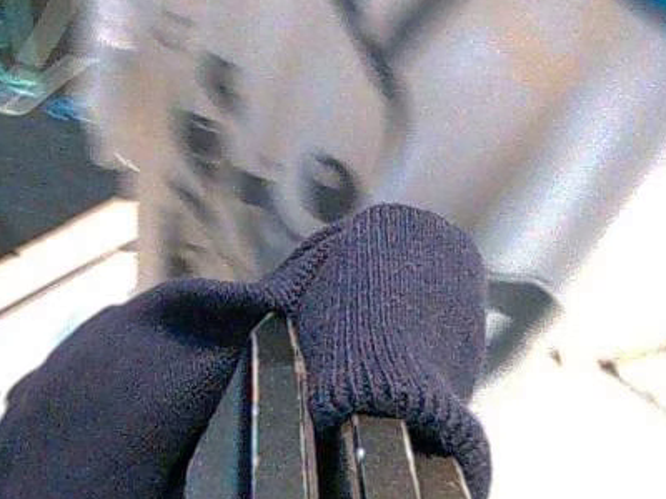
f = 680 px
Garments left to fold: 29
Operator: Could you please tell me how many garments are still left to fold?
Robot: There are 29 garments left to fold.
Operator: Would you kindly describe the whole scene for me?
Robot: A dark, ribbed piece of knitted fabric is draped over and between the black fingers of a gripper in the foreground. Behind it, a blurry silvery-grey object with several dark round spots fills much of the upper part of the view. Bright, washed-out surfaces appear at the right and lower left, with a dark area at the left edge.
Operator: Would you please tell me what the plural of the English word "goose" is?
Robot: The plural of "goose" is "geese".
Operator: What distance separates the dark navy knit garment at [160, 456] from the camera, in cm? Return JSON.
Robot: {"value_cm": 10.0}
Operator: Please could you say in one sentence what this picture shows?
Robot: The picture shows a close-up of a gripper with dark knitted fabric at its fingers, in front of a blurry silvery-grey background object.
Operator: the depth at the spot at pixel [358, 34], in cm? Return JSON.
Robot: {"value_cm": 32.3}
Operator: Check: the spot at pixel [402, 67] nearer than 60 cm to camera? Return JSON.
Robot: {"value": true}
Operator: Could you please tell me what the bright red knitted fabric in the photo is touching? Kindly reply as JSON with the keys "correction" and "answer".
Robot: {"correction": "The knitted fabric is dark navy, not bright red.", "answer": "It is touching the dark gripper fingers at the bottom of the photo."}
